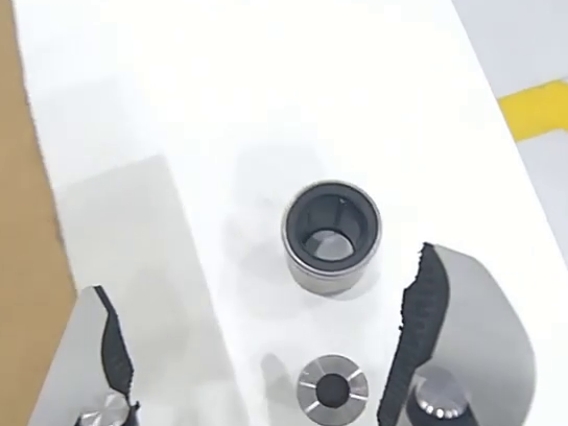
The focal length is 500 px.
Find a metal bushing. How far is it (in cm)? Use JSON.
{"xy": [330, 223], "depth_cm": 30.7}
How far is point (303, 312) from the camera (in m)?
0.32
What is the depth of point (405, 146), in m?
0.33
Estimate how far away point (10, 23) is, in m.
0.19
